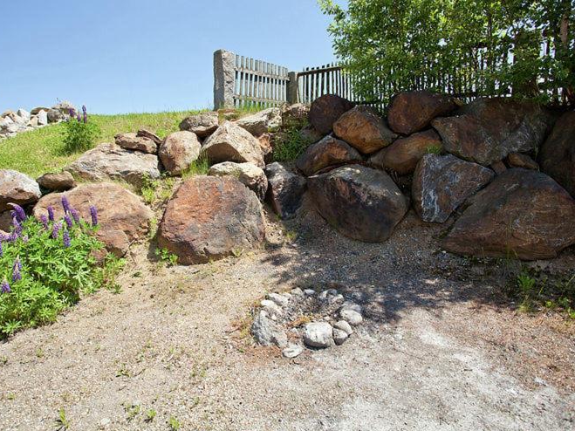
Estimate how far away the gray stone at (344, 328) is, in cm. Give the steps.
Opposite edges: (334, 322), (353, 331)
Real span ≈ 21.2 cm
Apparent span = √((353 - 334)² + (331 - 322)²) = 21 px
Focal length ≈ 350 px
Depth = focal length × real span / apparent span = 350 × 21.2 / 21 = 353.3 cm
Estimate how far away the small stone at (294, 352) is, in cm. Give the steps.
Opposite edges: (282, 354), (303, 347)
Real span ≈ 21.0 cm
Apparent span = √((303 - 282)² + (354 - 347)²) = 22 px
Depth = focal length × real span / apparent span = 350 × 21.0 / 22 = 334.1 cm
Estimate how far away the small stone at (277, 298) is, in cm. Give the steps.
Opposite edges: (268, 293), (288, 303)
Real span ≈ 25.4 cm
Apparent span = √((288 - 268)² + (303 - 293)²) = 22 px
Depth = focal length × real span / apparent span = 350 × 25.4 / 22 = 404.1 cm
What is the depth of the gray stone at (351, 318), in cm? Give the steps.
Opposite edges: (339, 312), (362, 321)
Real span ≈ 26.0 cm
Apparent span = √((362 - 339)² + (321 - 312)²) = 25 px
Depth = focal length × real span / apparent span = 350 × 26.0 / 25 = 364.0 cm
